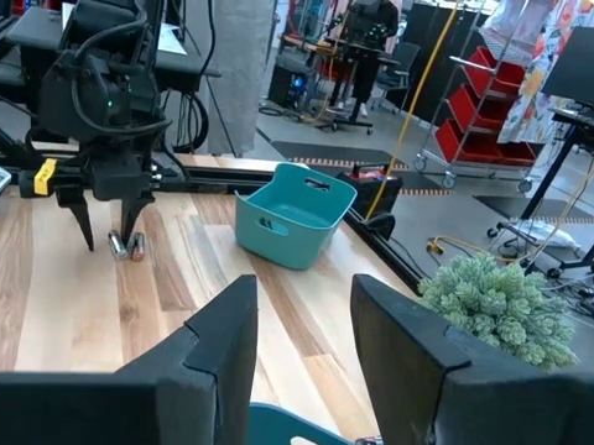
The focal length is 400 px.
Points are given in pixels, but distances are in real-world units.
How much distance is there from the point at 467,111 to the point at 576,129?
1.063m

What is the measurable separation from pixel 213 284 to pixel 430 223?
2852 mm

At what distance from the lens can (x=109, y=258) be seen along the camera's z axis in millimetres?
476

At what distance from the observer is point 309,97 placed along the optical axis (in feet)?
16.003

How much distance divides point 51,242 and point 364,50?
457.2 centimetres

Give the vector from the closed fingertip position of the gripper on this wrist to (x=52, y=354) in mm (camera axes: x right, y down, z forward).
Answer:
(-222, 100, 232)

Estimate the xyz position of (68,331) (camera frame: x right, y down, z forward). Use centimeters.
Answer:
(-22.0, 10.6, 36.7)

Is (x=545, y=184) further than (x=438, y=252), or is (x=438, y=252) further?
(x=545, y=184)

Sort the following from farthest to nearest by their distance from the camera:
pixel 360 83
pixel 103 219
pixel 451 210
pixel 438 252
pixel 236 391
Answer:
pixel 360 83 → pixel 451 210 → pixel 438 252 → pixel 103 219 → pixel 236 391

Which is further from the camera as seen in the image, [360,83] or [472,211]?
[360,83]

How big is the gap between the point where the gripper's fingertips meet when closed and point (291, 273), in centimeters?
44.8

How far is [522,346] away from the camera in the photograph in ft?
1.184

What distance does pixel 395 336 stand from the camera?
0.077m

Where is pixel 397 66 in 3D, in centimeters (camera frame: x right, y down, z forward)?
(126.7, -199.0, 521.5)

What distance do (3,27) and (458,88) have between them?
376.5 centimetres

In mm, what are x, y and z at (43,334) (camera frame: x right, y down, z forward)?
(-238, 106, 356)

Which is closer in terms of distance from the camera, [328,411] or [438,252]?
[328,411]

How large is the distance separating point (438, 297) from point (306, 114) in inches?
183.15

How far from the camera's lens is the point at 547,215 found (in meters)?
3.579

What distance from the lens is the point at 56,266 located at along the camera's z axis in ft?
1.439

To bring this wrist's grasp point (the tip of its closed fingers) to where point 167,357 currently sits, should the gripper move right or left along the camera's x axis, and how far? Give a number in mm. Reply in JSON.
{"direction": "left", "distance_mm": 22}

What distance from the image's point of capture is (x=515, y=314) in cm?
37.6

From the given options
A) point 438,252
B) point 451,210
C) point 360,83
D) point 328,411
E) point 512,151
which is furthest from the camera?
point 360,83

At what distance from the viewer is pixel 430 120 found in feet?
14.433

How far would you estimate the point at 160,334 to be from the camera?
1.301ft

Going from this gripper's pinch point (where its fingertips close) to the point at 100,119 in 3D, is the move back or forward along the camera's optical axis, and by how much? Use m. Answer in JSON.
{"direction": "forward", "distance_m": 0.259}

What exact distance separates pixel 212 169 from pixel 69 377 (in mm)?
727
